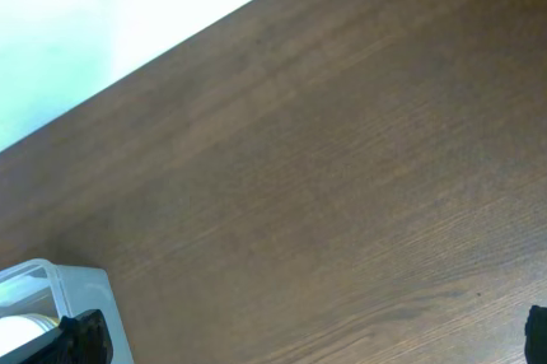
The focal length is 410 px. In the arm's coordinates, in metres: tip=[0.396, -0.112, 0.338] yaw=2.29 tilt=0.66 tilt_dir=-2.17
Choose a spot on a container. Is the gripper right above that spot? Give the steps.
Container: at (59, 297)
Going straight down, the gripper lands at: (375, 284)
Error right in the picture ~ -0.298 m
Error up in the picture ~ -0.013 m
Picture right, in the arm's axes = (cos(yaw), sin(yaw)) = (cos(2.29), sin(2.29)) = (-0.659, 0.752)
Picture up, in the arm's axes = (-sin(yaw), cos(yaw)) = (-0.752, -0.659)
Move = error right * picture right + error up * picture up = -0.298 * (-0.659, 0.752) + (-0.013) * (-0.752, -0.659) = (0.206, -0.216) m
New position = tip + move = (0.396, -0.112) + (0.206, -0.216) = (0.602, -0.328) m
Distance to move = sqrt(0.206**2 + (-0.216)**2) = 0.298 m
Lined up (within 0.02 m)? 0.298 >= 0.02, so no
